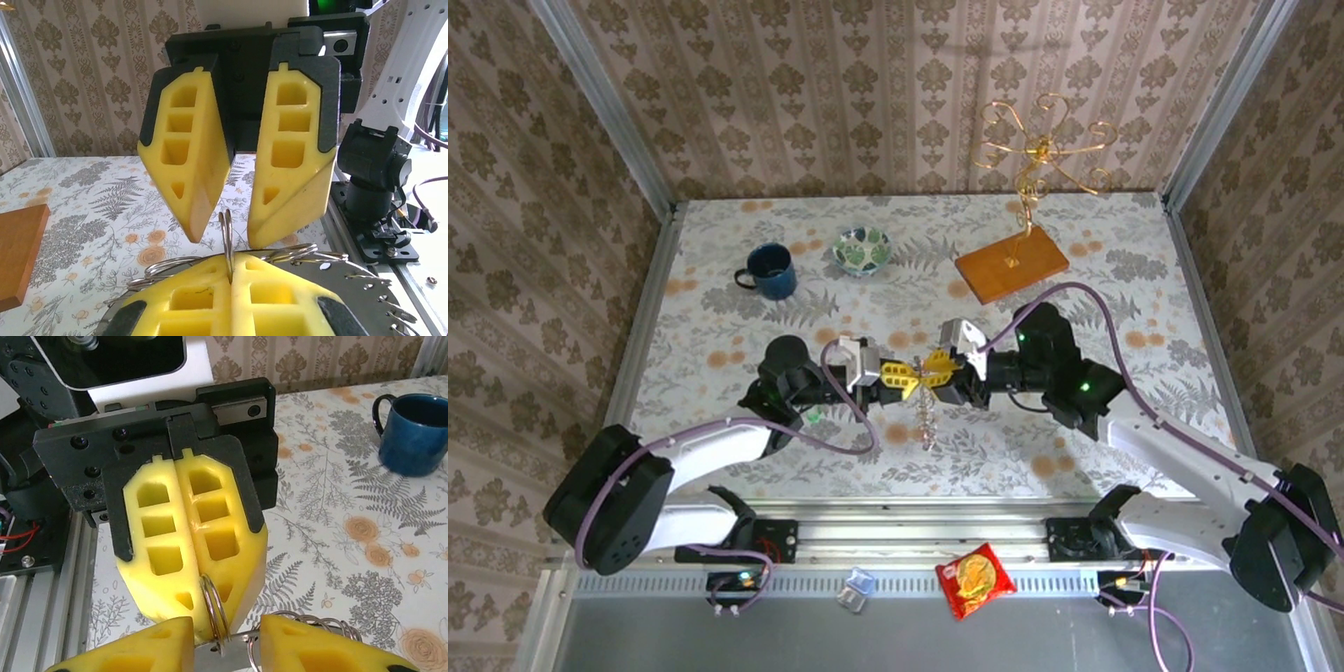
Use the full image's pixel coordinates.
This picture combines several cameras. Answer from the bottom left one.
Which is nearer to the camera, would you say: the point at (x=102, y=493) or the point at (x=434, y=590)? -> The point at (x=102, y=493)
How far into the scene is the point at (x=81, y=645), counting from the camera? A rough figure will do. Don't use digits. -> Twelve inches
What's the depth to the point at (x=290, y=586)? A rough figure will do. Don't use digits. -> Fourteen inches
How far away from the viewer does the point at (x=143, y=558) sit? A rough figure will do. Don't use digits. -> Four inches
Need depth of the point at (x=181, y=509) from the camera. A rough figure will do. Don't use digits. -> Four inches
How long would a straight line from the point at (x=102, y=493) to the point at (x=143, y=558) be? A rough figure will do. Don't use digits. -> Two inches
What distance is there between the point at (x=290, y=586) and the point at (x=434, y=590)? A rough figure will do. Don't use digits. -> Six inches
